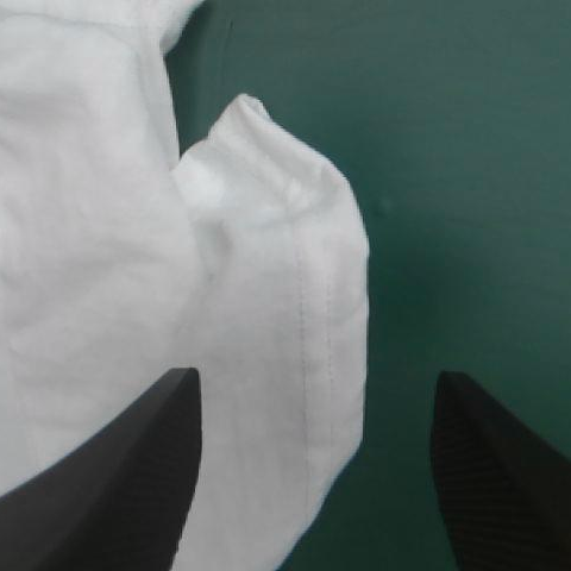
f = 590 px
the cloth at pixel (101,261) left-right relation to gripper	Left.
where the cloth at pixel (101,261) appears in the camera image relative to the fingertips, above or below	Above.
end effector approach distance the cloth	0.046 m.
